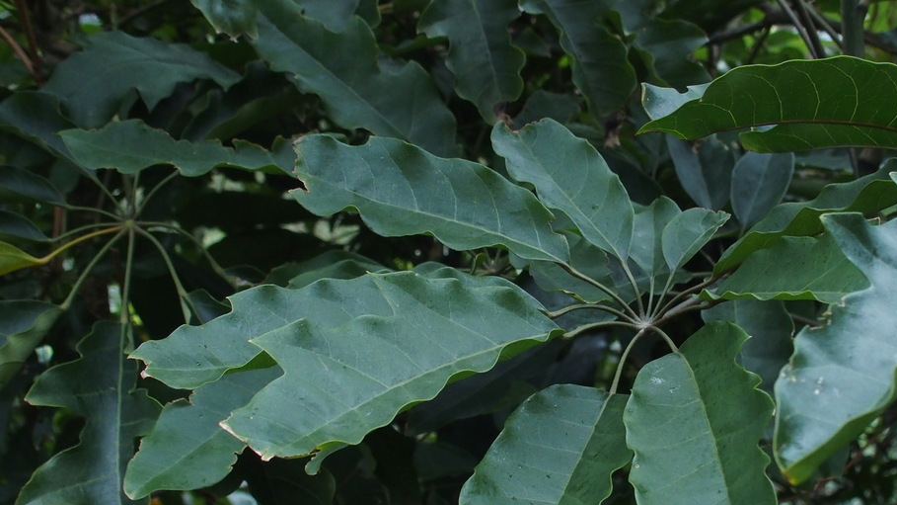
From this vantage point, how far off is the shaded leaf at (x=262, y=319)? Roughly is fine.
Approximately 57 centimetres.
